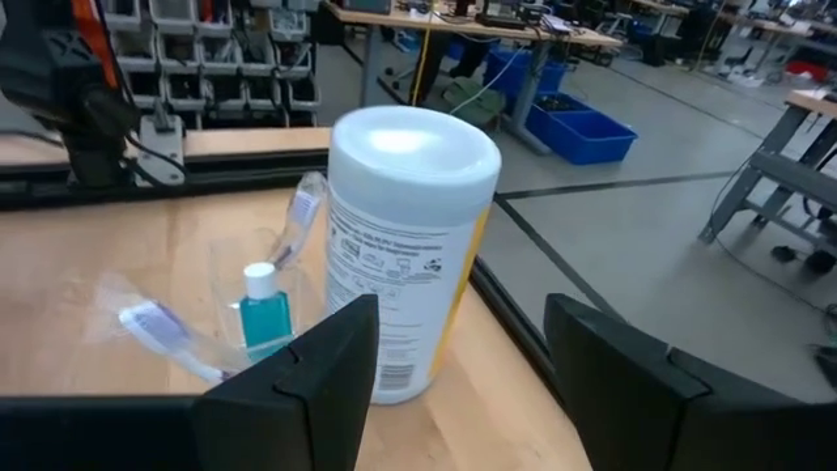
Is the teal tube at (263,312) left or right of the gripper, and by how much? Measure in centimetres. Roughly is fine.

13 centimetres left.

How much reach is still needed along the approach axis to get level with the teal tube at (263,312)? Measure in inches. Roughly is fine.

7 inches.

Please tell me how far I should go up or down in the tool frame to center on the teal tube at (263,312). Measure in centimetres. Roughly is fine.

11 centimetres down.

